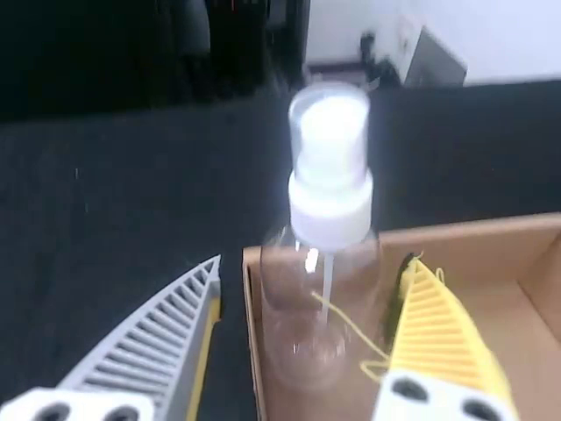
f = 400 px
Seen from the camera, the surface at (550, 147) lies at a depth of 0.315 metres.
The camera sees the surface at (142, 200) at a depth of 0.273 metres.
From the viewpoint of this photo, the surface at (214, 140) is 0.319 metres away.
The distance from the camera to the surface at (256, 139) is 0.320 metres.
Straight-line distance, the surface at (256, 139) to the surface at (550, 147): 0.233 metres.
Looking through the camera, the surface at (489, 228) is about 0.184 metres away.
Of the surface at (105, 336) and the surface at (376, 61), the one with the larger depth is the surface at (376, 61).
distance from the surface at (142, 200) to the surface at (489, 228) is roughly 0.209 metres
